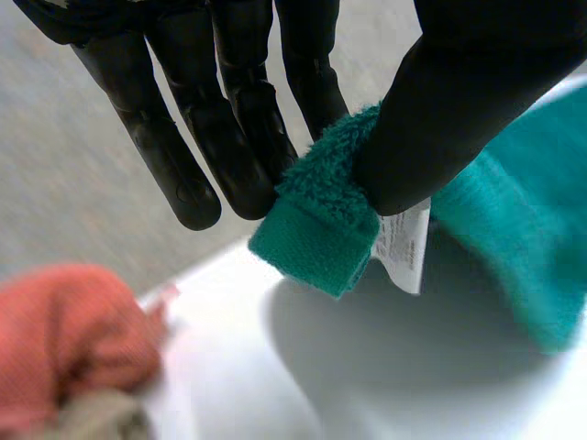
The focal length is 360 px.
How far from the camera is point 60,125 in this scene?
51.7 cm

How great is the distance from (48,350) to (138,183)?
353 mm

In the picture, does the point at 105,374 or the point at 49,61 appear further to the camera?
the point at 49,61

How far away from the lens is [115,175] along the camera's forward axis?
0.557 meters

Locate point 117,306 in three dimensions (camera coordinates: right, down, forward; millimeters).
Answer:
(-140, 67, 285)

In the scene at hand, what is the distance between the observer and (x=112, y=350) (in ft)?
0.935

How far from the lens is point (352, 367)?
10.93 inches

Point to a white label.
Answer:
(404, 242)

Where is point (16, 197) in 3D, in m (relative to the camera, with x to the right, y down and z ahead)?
(-0.398, -0.037, 0.510)

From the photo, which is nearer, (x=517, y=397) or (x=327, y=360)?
(x=517, y=397)

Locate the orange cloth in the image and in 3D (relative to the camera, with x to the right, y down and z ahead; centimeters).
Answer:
(64, 338), at (-17.4, 8.8, 27.0)

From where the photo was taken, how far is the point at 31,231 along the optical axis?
0.525 m

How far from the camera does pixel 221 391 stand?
0.313m

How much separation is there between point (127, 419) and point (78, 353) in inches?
2.53

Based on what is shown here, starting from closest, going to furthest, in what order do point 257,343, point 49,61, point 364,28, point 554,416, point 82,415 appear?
point 554,416
point 82,415
point 257,343
point 49,61
point 364,28

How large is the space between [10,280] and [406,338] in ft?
1.840

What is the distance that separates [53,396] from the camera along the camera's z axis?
27.2 cm

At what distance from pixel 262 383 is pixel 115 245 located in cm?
39.1

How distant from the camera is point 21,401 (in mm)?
254
